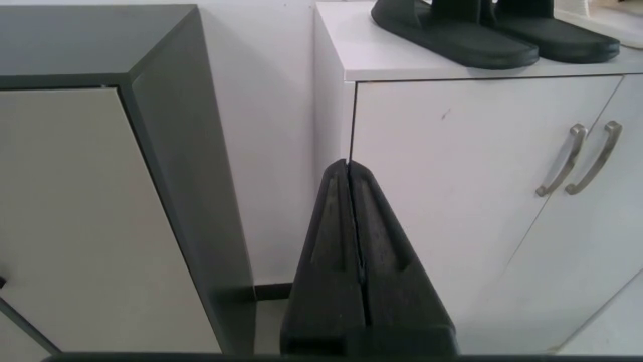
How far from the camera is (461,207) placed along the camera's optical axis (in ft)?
1.428

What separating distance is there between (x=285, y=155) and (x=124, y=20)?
0.364 metres

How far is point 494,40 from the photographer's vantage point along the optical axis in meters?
0.306

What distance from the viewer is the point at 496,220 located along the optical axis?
1.477 feet

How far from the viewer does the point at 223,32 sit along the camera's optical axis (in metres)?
0.530

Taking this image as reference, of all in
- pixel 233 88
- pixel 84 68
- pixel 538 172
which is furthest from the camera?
pixel 233 88

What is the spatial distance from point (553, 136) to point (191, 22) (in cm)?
48.0

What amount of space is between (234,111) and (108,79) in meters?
0.353

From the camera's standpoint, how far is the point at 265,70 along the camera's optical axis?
573mm

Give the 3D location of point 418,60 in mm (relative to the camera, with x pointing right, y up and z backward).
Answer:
(98, 120, -321)

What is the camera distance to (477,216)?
44.7 centimetres

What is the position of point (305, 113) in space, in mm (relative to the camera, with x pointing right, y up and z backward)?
(-25, 131, -618)

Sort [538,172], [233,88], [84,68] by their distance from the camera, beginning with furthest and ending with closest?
[233,88]
[538,172]
[84,68]

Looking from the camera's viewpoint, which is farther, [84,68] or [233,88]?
[233,88]

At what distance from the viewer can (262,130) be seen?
2.123 feet

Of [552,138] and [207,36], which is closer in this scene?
[552,138]

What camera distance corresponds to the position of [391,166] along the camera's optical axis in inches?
15.27

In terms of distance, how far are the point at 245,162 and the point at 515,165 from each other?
0.498 m

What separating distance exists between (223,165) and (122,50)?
325 mm

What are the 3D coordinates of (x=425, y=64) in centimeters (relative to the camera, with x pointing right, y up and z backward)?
(10.3, 11.5, -31.8)

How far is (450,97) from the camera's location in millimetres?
338

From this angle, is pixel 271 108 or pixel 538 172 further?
pixel 271 108

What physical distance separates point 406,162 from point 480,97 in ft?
0.340
